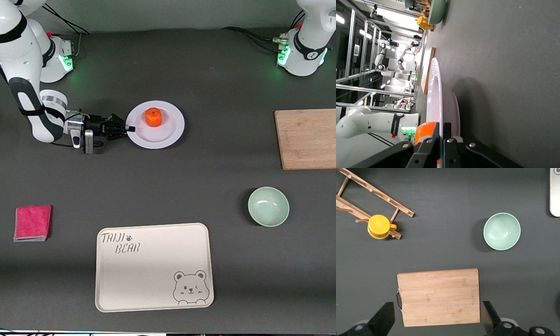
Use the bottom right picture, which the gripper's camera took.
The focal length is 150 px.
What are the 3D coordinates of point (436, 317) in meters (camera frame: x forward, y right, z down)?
(0.641, -0.050, 0.280)

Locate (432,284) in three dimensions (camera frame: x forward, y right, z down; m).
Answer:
(0.618, -0.064, 0.134)

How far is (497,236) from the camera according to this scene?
59.0 cm

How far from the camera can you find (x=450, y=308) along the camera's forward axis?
633 millimetres

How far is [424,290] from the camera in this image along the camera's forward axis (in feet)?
2.042

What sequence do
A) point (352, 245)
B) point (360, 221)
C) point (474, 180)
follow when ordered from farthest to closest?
point (352, 245) → point (474, 180) → point (360, 221)

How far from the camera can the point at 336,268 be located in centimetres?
62.4

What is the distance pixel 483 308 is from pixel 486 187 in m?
0.540

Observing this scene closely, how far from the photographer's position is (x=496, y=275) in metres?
0.624

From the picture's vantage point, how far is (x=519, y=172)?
1.863 ft

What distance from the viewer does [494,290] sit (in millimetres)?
633

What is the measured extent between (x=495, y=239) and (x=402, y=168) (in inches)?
17.59

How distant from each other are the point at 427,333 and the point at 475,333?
0.711 ft

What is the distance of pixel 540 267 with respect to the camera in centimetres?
61.8

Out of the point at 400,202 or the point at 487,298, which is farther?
the point at 487,298

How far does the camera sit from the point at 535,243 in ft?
1.982

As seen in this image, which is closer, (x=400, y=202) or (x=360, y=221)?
(x=360, y=221)

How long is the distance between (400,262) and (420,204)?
0.807 feet

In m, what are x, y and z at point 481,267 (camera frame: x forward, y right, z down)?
(0.620, 0.139, 0.066)

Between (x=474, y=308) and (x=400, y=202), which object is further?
(x=474, y=308)

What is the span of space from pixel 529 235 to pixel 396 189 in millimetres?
553

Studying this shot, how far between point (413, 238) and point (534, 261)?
504 millimetres

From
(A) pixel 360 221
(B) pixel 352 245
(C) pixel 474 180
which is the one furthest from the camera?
(B) pixel 352 245
